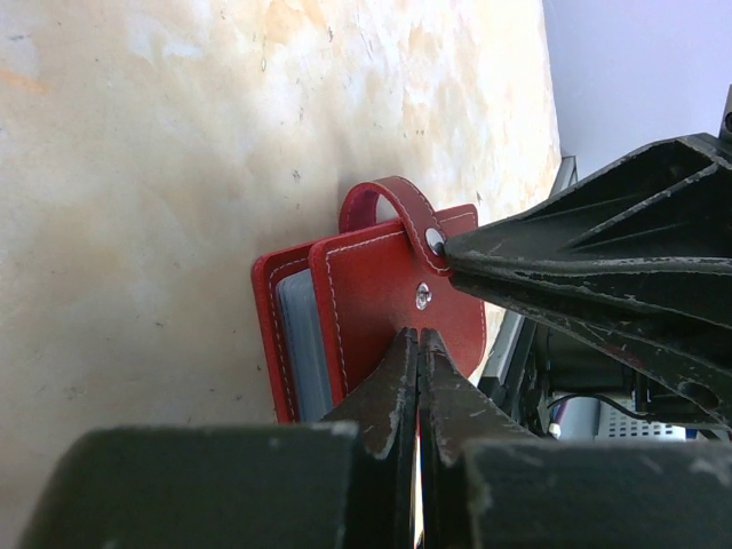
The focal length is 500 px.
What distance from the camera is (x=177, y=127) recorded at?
0.357 feet

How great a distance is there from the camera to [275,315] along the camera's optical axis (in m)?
0.126

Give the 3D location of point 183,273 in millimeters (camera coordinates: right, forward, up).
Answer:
(-38, 109, 0)

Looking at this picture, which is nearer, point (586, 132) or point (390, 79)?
point (390, 79)

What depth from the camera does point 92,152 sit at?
93 mm

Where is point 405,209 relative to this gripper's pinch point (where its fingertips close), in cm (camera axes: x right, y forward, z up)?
(-0.4, 0.0, 3.9)

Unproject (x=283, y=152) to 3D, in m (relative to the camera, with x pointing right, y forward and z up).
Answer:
(-0.022, 0.137, 0.033)

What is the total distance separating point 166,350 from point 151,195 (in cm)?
3.1

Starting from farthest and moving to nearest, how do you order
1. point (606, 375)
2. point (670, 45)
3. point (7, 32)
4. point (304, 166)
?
point (670, 45) → point (606, 375) → point (304, 166) → point (7, 32)

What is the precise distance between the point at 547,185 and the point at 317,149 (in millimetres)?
346

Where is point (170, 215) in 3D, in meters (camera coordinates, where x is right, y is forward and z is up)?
(-0.040, 0.107, 0.012)

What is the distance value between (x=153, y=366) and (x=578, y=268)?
0.332 ft

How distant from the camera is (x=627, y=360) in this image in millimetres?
128

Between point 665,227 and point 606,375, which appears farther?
point 606,375

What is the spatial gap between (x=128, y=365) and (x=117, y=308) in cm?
1.1

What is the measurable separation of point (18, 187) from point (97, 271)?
0.018m

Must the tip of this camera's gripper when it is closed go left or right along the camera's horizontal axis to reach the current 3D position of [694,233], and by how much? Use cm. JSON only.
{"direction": "right", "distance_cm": 7.4}

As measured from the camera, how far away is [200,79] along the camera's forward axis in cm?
11.4

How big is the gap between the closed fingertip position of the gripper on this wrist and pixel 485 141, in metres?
0.181

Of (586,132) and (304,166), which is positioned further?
(586,132)

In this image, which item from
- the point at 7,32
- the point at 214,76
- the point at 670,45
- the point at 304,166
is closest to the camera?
the point at 7,32

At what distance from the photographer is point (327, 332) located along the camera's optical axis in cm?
11.8

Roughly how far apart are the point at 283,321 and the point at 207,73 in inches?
2.37

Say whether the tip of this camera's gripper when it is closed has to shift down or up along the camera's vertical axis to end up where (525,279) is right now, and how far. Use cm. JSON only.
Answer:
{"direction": "up", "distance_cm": 1.8}

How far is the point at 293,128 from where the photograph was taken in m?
0.140

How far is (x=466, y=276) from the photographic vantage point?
15.0 cm

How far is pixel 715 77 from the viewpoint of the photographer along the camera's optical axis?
1.523 feet
